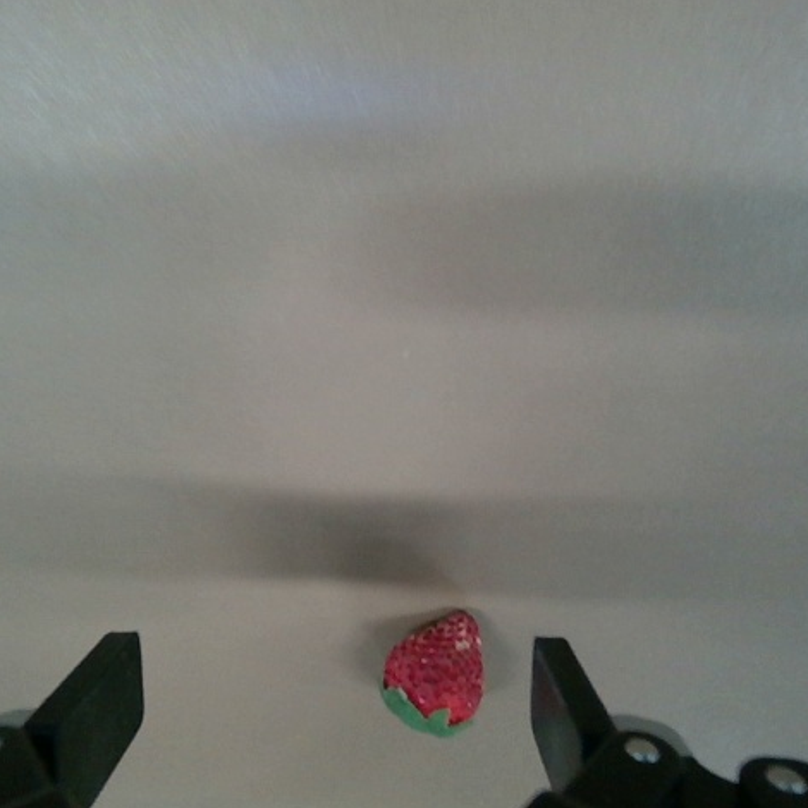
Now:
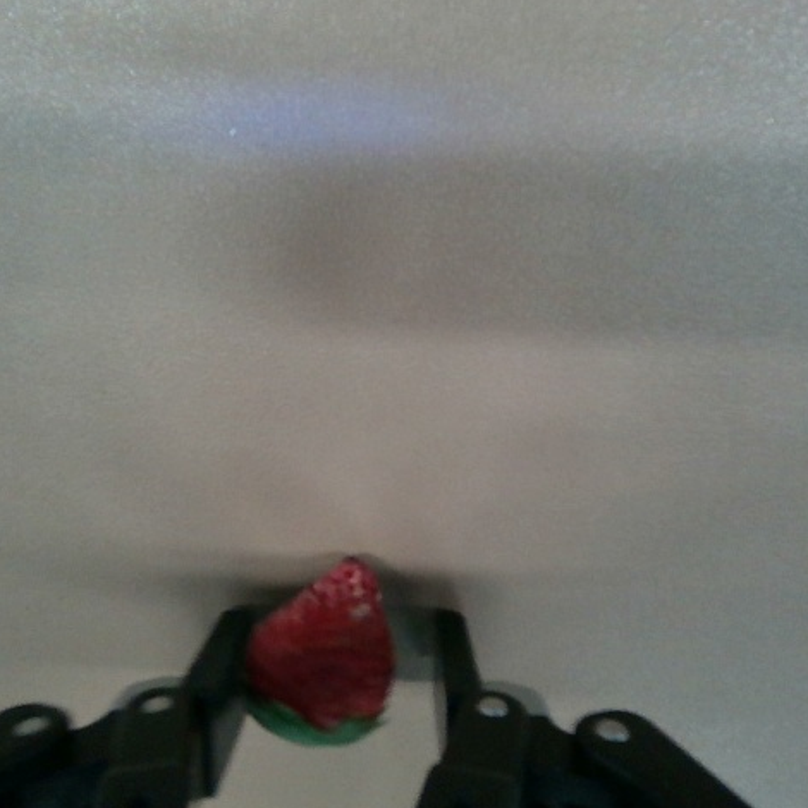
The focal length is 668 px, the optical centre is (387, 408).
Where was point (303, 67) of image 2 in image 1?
[456, 317]
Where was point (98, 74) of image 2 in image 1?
[330, 321]
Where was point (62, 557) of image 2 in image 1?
[271, 612]
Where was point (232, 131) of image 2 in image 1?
[410, 352]
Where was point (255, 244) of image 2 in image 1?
[420, 416]
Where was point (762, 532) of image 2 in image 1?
[752, 590]
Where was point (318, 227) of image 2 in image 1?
[461, 406]
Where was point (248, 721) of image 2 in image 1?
[390, 726]
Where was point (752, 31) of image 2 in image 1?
[729, 295]
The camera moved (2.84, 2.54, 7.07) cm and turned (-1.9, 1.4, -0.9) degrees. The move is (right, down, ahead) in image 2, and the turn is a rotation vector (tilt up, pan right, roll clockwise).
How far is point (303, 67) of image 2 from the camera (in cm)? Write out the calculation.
Same point in image 1: (456, 317)
Lens distortion: small
With the camera's turn undone = (456, 317) rotated by (1.9, -1.4, 0.9) degrees = (441, 296)
Shift in y = 296 − 67 = 229 px
Pixels from centre = 296 − 408 = -112 px
Depth = (focal length × move down − pixels from centre × move ahead) ÷ shift = (668 × 2.54 − (-112) × 7.07) ÷ 229 = (1696.72 − (-791.84)) ÷ 229 = 2488.56 ÷ 229 = 10.9 cm
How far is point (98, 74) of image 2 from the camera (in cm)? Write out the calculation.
Same point in image 1: (330, 321)
Lens distortion: small
With the camera's turn undone = (330, 321) rotated by (1.9, -1.4, 0.9) degrees = (315, 297)
Shift in y = 297 − 74 = 223 px
Pixels from centre = 297 − 408 = -111 px
Depth = (focal length × move down − pixels from centre × move ahead) ÷ shift = (668 × 2.54 − (-111) × 7.07) ÷ 223 = (1696.72 − (-784.77)) ÷ 223 = 2481.49 ÷ 223 = 11.1 cm
